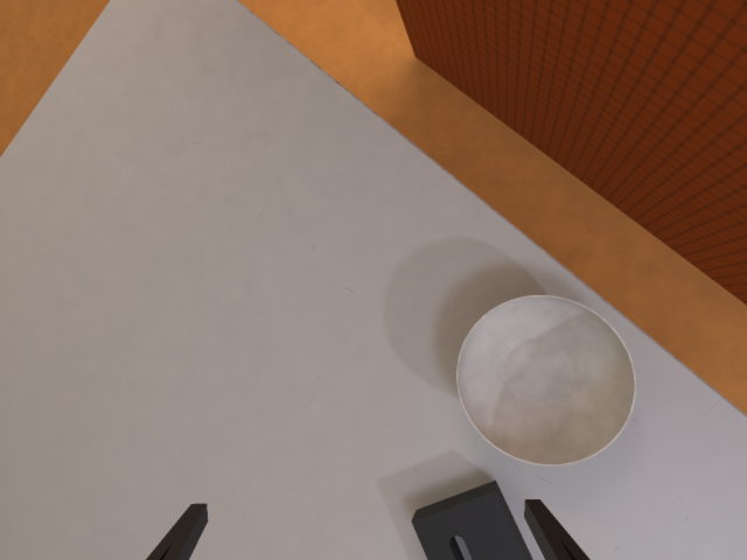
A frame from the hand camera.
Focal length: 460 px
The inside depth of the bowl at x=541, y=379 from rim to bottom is 4 centimeters.
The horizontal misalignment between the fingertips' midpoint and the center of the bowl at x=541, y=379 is 6 centimeters.
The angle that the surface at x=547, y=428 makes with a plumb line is 52 degrees.
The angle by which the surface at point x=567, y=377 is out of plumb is 88 degrees.
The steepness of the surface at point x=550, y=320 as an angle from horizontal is 39 degrees.
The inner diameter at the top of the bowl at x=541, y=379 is 13 centimeters.
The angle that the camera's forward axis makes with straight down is 16 degrees.
